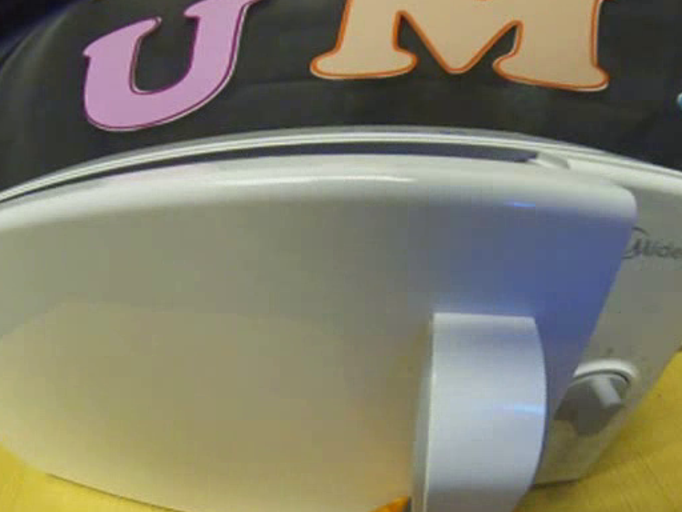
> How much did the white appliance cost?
The photo doesn't show its price, so I can't tell.
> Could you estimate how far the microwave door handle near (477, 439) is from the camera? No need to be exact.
approx. 0.07 m
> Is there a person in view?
No, nobody can be seen in the photo.
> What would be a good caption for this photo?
A white appliance with its door slightly open stands on a yellowish surface in front of a dark backdrop with colourful letters.
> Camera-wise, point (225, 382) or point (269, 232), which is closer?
point (269, 232)
